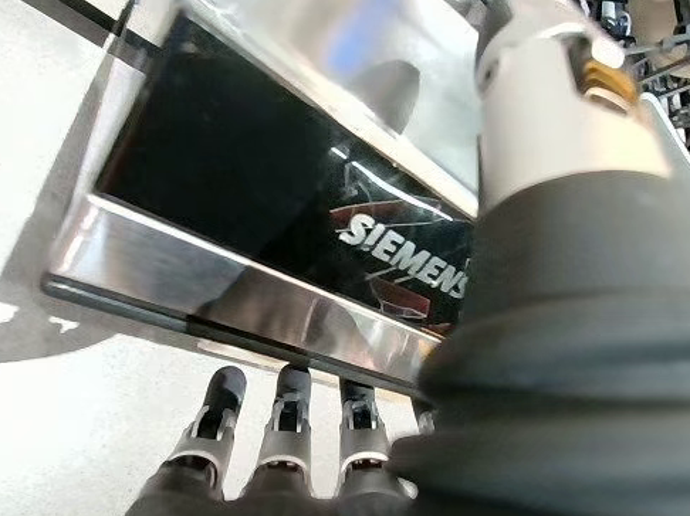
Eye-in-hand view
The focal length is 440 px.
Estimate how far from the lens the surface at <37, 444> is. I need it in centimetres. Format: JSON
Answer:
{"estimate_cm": 42.3}
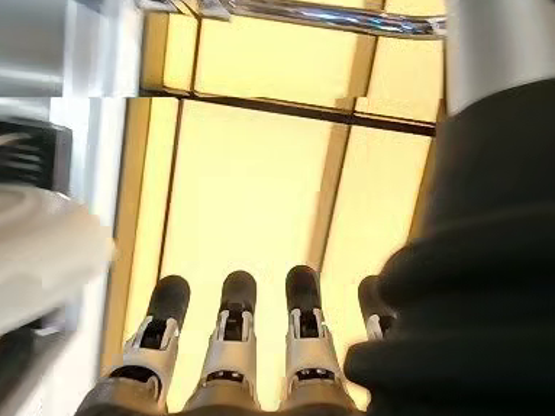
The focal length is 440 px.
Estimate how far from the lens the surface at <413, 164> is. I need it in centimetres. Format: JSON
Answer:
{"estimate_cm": 59.3}
